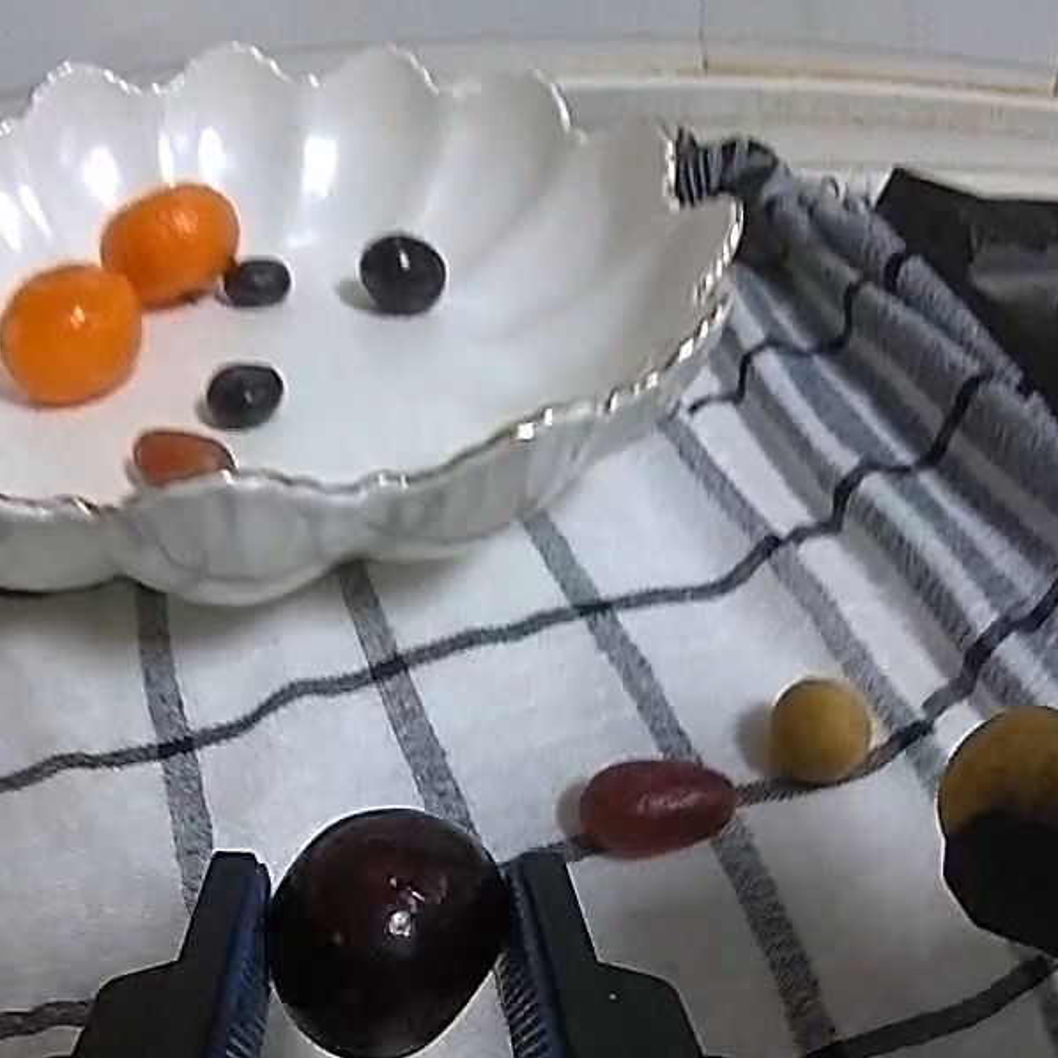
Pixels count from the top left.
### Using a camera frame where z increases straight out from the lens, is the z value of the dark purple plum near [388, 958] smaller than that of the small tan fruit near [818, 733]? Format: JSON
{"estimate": "yes"}

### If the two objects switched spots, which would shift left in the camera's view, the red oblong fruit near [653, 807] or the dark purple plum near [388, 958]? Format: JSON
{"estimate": "the red oblong fruit"}

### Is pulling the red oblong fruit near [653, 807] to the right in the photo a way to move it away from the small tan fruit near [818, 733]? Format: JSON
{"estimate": "no"}

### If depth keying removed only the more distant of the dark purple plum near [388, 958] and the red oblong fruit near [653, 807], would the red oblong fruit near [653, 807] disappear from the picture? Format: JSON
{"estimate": "yes"}

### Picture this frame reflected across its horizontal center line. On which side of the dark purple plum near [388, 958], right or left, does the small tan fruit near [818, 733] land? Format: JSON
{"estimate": "right"}

